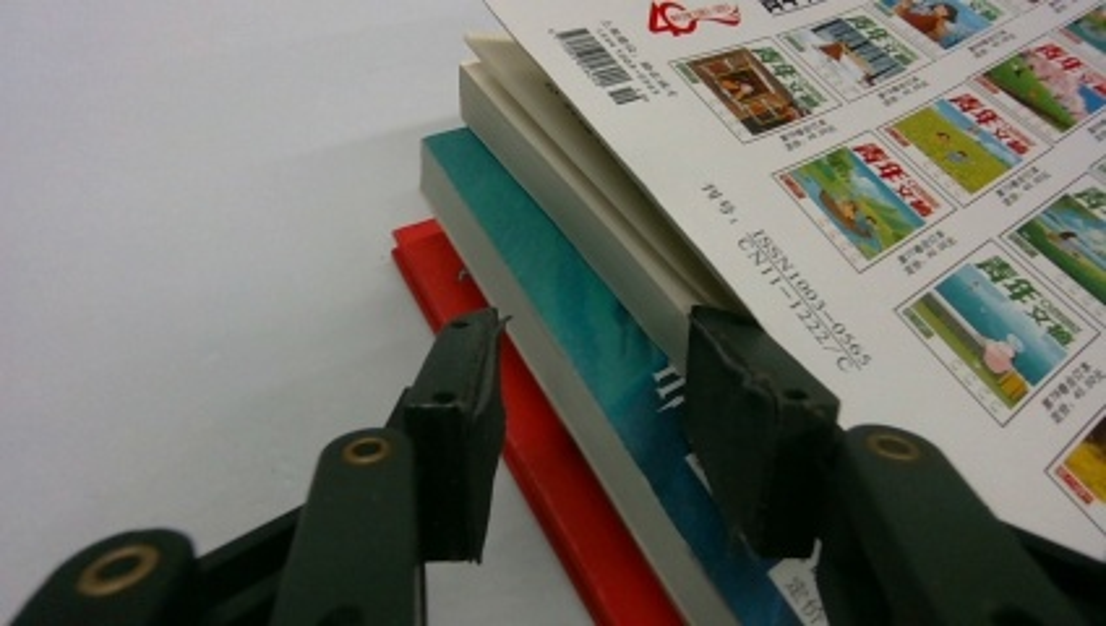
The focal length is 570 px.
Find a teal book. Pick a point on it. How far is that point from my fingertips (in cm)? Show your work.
Where the fingertips would meet: pixel (601, 351), depth ≈ 11.4 cm
Teal book: pixel (538, 280), depth ≈ 12.3 cm
Ahead = object depth - fingertip depth = 12.3 - 11.4 = 0.9 cm
Right of the fingertips ≈ -1.3 cm
Down from the fingertips ≈ -1.5 cm
Straight-line distance = √(ahead² + right² + down²) = √(0.9² + (-1.3)² + (-1.5)²) = 2.2 cm
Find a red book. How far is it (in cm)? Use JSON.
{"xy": [619, 590], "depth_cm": 12.3}
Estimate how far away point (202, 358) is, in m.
0.149
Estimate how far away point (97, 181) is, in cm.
17.4
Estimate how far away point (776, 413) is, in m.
0.067
